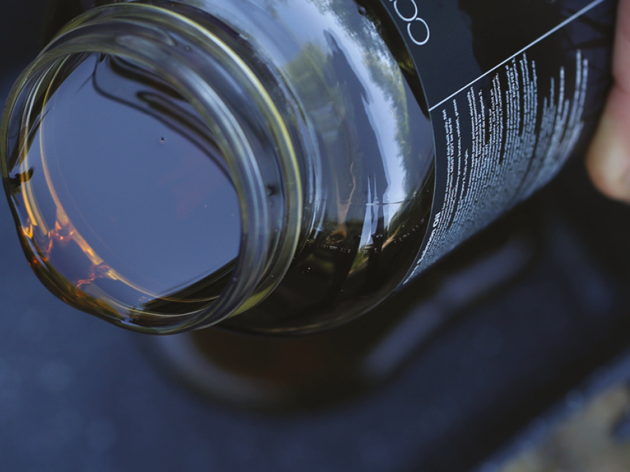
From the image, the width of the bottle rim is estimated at 2.2 in.
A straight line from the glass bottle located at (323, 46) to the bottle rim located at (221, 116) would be 1.0 in long.
